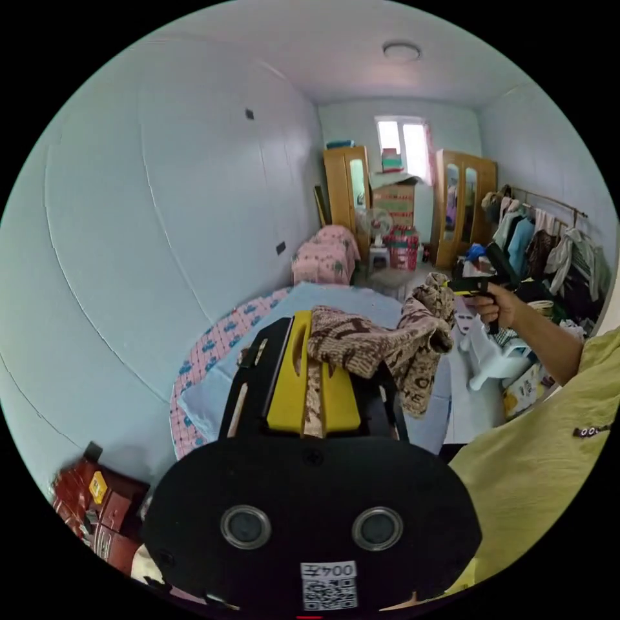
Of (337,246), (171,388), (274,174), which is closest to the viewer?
(171,388)

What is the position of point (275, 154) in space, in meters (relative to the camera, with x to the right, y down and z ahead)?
(-0.451, -1.985, 1.704)

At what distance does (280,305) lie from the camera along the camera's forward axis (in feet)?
4.681

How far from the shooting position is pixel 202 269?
1.220m

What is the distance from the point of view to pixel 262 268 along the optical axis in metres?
1.910

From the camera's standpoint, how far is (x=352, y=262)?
2846mm

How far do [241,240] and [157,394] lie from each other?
1.457m

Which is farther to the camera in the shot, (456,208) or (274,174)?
(456,208)

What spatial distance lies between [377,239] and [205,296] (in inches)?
116.42

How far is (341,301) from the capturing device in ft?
4.398

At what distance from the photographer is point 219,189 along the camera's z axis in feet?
3.882

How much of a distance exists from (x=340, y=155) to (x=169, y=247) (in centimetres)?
342.4

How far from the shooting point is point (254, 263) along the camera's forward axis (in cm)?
178.3

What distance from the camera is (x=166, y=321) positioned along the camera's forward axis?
0.988 meters

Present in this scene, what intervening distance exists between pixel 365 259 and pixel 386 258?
43.0 cm

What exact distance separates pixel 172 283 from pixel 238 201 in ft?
3.161

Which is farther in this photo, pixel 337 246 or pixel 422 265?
pixel 422 265

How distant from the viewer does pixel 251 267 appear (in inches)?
68.90

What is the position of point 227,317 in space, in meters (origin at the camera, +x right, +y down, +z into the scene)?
(-0.714, 0.021, 1.438)

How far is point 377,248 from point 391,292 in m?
1.293

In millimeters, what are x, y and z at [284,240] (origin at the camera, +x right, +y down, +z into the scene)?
(-356, -966, 2248)

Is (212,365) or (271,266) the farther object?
(271,266)

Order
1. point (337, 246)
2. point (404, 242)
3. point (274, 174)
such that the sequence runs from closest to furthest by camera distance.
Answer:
point (274, 174) < point (337, 246) < point (404, 242)
